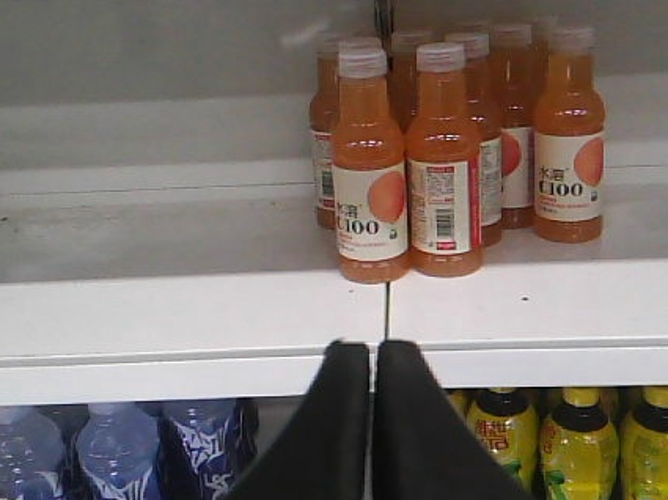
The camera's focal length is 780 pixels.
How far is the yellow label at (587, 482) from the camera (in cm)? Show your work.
True size ≈ 5.8 cm
Endpoints: (543, 479), (612, 485)
Size in the image = √((612 − 543)² + (485 − 479)²) = 69 px
Depth = focal length × true size ÷ size in the image = 780 × 5.8 ÷ 69 = 65.6 cm
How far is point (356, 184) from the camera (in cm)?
64.1
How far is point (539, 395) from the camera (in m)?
0.707
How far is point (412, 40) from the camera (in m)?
0.694
